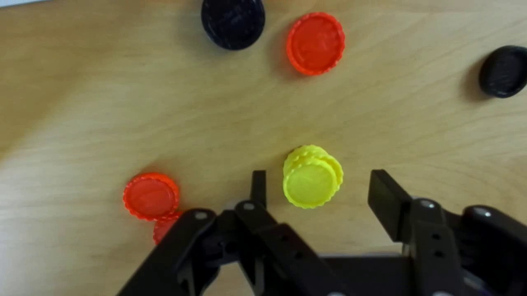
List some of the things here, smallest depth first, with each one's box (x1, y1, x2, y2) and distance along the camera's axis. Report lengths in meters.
1. black bottle cap: [201, 0, 265, 50], 0.149 m
2. red bottle cap: [287, 12, 345, 75], 0.161 m
3. yellow bottle cap: [283, 158, 338, 208], 0.179 m
4. yellow bottle cap: [283, 145, 343, 190], 0.182 m
5. red bottle cap: [123, 173, 179, 221], 0.182 m
6. black bottle cap: [479, 46, 527, 98], 0.184 m

